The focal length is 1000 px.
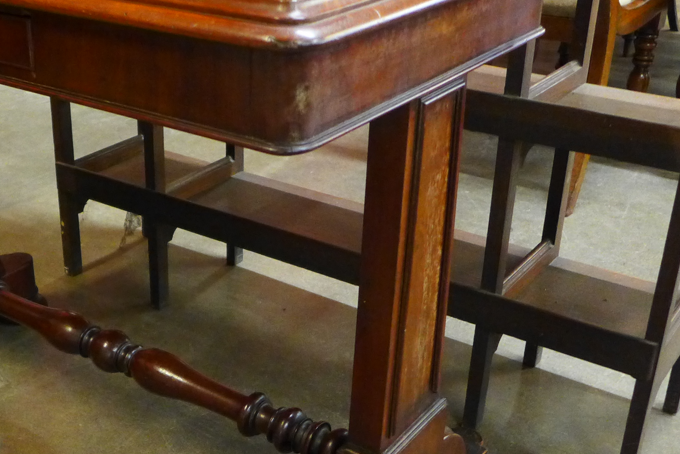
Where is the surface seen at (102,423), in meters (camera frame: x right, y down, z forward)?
(-0.43, 0.35, 1.75)

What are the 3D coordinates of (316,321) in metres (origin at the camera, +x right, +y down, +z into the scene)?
(-0.05, 0.20, 2.15)

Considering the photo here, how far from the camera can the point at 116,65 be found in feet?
3.20

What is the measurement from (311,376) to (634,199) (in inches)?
51.8

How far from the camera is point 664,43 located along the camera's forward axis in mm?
4432

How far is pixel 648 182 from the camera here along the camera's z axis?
9.86ft

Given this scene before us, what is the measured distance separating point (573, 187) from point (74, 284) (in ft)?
4.36

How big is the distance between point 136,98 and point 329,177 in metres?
1.96

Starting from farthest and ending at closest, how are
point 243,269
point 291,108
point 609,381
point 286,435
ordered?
point 243,269 → point 609,381 → point 286,435 → point 291,108

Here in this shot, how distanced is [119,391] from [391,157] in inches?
36.8

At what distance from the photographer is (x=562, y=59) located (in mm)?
3237

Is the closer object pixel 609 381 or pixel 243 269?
pixel 609 381

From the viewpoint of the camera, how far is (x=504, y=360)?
6.74ft

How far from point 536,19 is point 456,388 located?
0.88 m

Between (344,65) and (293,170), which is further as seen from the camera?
(293,170)

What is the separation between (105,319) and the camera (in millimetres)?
2107

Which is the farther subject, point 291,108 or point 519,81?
point 519,81

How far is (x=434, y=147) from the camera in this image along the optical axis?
1185 mm

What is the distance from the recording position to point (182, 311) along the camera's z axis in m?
2.16

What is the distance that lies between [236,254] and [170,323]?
0.33 m

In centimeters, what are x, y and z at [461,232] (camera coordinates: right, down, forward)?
(23, 1, 195)

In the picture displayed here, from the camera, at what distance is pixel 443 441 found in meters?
1.44

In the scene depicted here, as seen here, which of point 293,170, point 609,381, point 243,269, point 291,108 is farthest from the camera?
point 293,170
